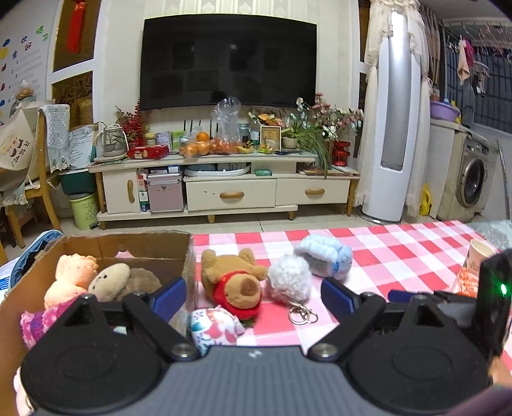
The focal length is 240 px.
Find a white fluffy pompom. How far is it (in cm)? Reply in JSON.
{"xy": [289, 278], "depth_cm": 30.0}
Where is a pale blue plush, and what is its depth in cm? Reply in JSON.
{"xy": [325, 254], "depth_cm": 34.5}
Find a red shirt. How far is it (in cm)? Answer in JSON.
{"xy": [220, 292], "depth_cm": 27.0}
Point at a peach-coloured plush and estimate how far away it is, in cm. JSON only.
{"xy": [72, 275], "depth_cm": 21.3}
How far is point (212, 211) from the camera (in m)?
1.374
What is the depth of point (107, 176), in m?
1.182
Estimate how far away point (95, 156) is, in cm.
127.5
